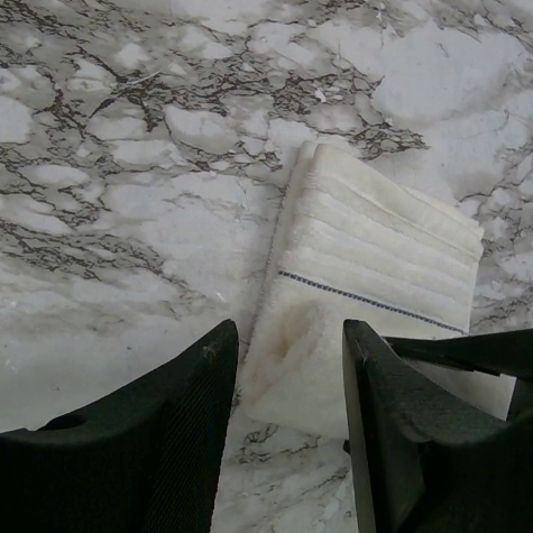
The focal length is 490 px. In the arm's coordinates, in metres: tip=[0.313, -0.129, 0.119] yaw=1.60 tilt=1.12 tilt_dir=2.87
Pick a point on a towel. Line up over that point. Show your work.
Towel: pixel (376, 247)
Going straight down, the gripper lands at: (182, 337)
Error right in the picture ≈ 0.104 m
Error up in the picture ≈ 0.051 m
Picture right, in the arm's axes = (cos(yaw), sin(yaw)) = (cos(1.60), sin(1.60)) = (-0.029, 1.000)
Picture up, in the arm's axes = (-sin(yaw), cos(yaw)) = (-1.000, -0.029)
Move = error right × picture right + error up × picture up = 0.104 × (-0.029, 1.000) + 0.051 × (-1.000, -0.029) = (-0.054, 0.103) m
New position = tip + move = (0.313, -0.129) + (-0.054, 0.103) = (0.259, -0.026) m
Length of the move = √((-0.054)² + 0.103²) = 0.116 m
Lined up before the move (within 0.02 m)? 0.116 ≥ 0.02, so no
